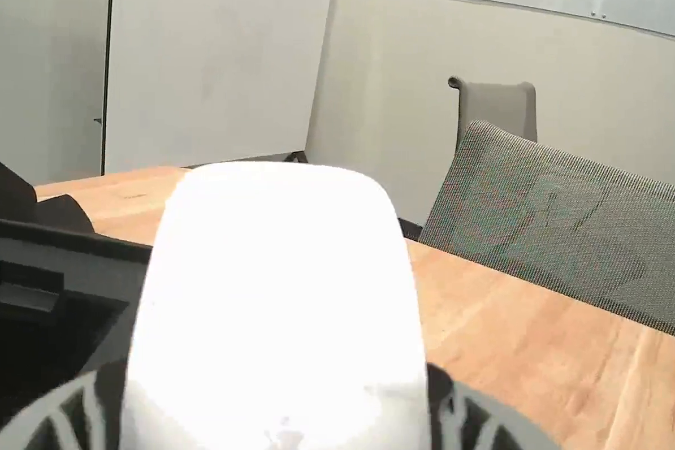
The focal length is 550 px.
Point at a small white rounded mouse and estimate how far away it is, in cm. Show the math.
Pixel: (274, 404)
Endpoints: (125, 384), (426, 402)
Size in the image = √((426 - 125)² + (402 - 384)²) = 302 px
Physical size ≈ 5.6 cm
Depth = focal length × physical size / size in the image = 550 × 5.6 / 302 = 10.2 cm
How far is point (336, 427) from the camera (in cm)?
9.5
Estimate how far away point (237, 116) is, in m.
2.46
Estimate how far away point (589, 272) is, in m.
0.77
